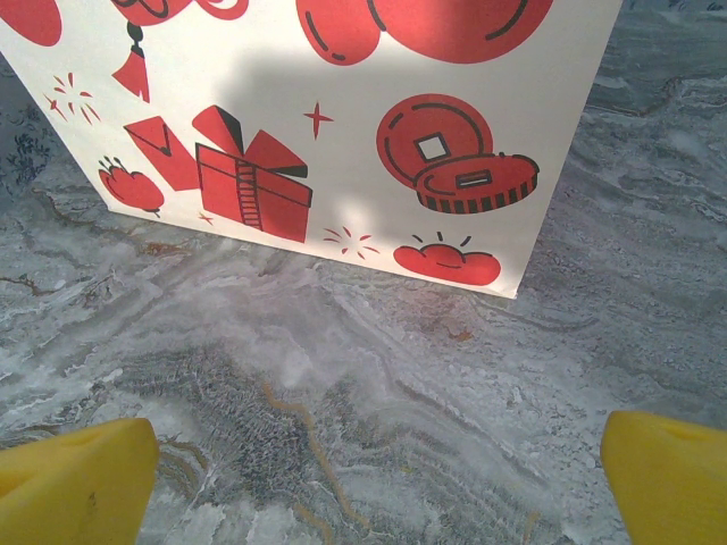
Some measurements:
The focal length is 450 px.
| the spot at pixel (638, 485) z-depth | 8.1 cm |
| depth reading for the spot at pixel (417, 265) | 18.5 cm |
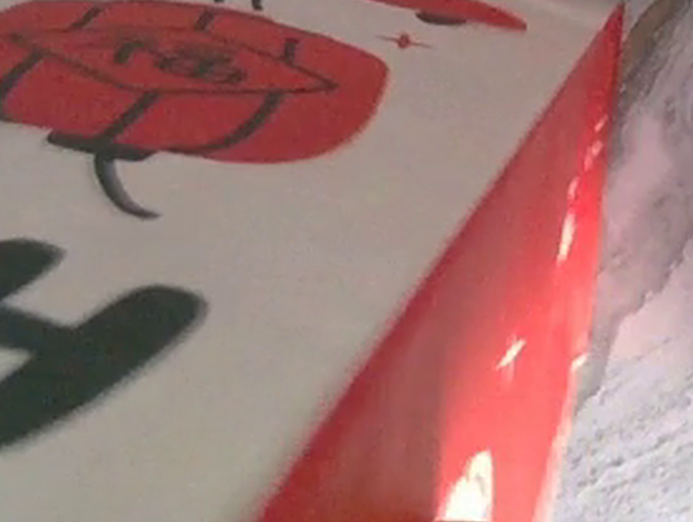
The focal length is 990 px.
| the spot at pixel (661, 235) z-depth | 28.2 cm |
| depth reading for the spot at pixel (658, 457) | 30.6 cm |
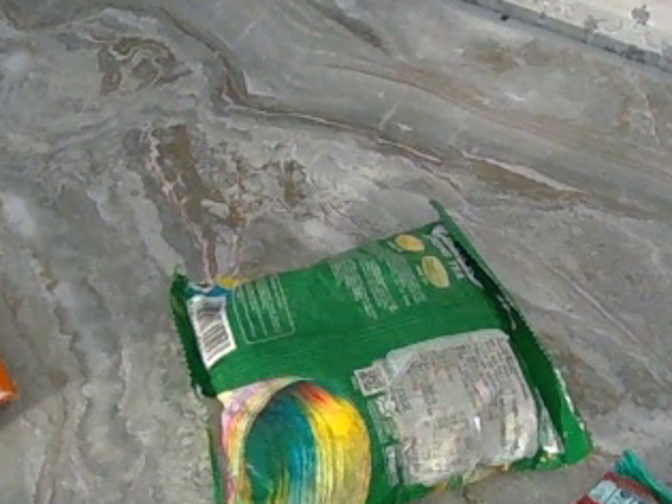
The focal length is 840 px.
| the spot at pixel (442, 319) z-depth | 34.8 cm |
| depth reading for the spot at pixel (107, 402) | 36.8 cm |
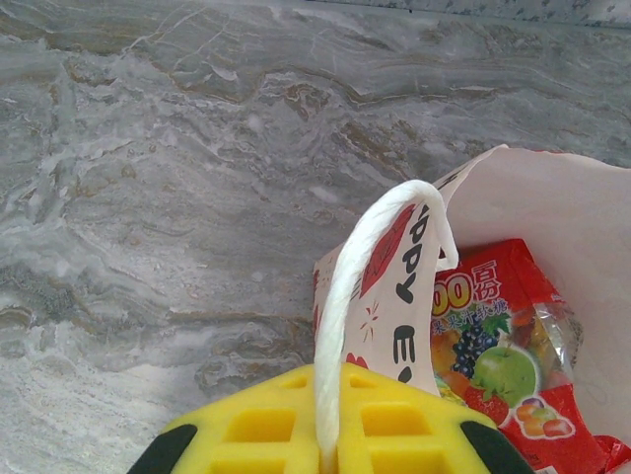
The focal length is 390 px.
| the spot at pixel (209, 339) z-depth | 35.9 cm |
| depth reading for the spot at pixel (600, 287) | 24.8 cm |
